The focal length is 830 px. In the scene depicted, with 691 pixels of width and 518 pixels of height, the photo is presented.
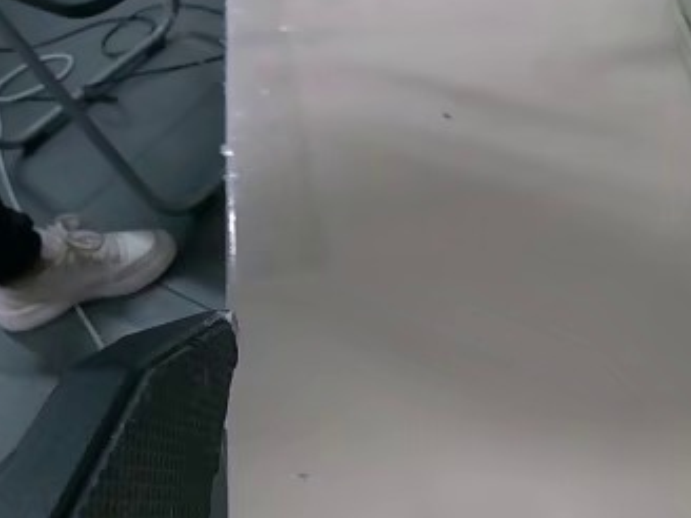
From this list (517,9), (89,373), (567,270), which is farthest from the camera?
(517,9)

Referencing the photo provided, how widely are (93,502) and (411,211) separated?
0.199m

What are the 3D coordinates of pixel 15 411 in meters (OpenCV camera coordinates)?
(-0.155, 0.072, 0.415)

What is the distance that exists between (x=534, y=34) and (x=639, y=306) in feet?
0.423

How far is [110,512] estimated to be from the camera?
68mm

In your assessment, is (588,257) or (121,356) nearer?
(121,356)

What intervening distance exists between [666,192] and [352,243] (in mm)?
97

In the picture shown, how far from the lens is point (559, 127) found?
272 mm

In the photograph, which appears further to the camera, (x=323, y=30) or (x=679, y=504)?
(x=323, y=30)

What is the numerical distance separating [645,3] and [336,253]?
162 mm

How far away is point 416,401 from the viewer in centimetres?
21.4

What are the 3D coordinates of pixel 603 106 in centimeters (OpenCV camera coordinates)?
(8.7, -5.2, 27.4)

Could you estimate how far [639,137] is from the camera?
0.263m

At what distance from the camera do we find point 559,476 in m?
0.194

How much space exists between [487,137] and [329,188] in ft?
0.181

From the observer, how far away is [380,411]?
214 mm

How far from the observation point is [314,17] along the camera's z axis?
1.087ft

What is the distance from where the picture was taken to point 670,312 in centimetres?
21.7

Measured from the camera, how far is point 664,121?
266 mm

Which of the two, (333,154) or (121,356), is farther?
(333,154)

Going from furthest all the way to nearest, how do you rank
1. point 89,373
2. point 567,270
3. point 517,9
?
point 517,9
point 567,270
point 89,373

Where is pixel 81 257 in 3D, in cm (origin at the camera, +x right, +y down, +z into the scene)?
(-37.6, -0.2, 125.0)

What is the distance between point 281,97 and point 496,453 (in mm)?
158
